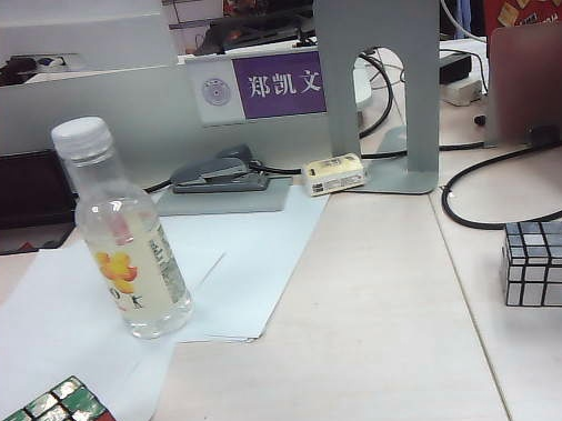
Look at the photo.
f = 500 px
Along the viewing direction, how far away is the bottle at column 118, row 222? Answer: 16.6in
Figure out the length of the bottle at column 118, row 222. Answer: 7.9in
